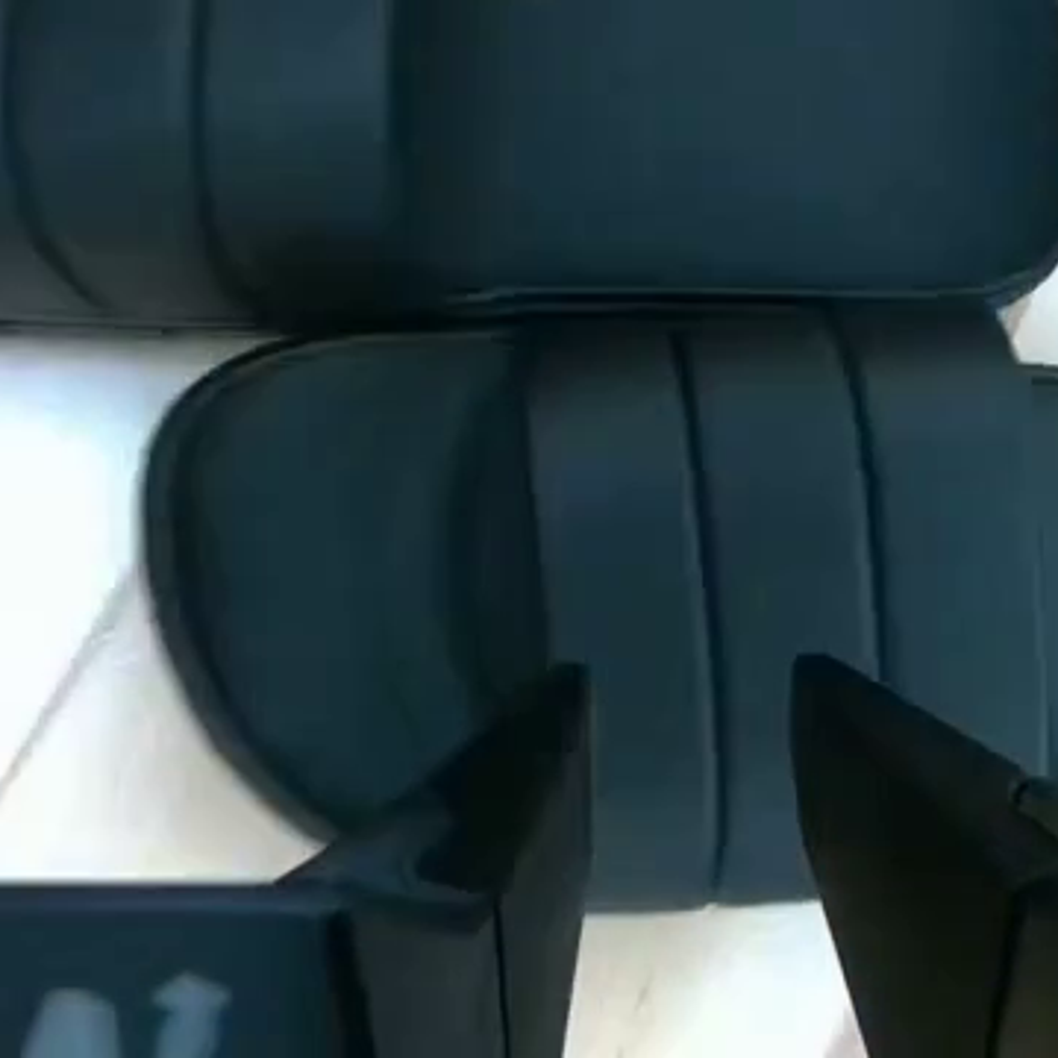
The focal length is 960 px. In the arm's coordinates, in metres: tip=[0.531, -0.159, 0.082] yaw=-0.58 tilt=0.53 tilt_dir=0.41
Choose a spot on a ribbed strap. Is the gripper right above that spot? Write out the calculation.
Ribbed strap: pixel (697, 589)
Spot straight below the gripper: (620, 686)
Gap right in the picture ~ 0.010 m
Gap up in the picture ~ 0.015 m
Picture right, in the arm's axes = (cos(yaw), sin(yaw)) = (cos(-0.58), sin(-0.58)) = (0.836, -0.548)
Picture up, in the arm's axes = (-sin(yaw), cos(yaw)) = (0.548, 0.836)
Move = gap right * picture right + gap up * picture up = 0.010 * (0.836, -0.548) + 0.015 * (0.548, 0.836) = (0.017, 0.007) m
New position = tip + move = (0.531, -0.159) + (0.017, 0.007) = (0.548, -0.152) m
Distance to move = sqrt(0.017**2 + 0.007**2) = 0.018 m
Lined up (within 0.02 m)? 0.018 < 0.02, so yes
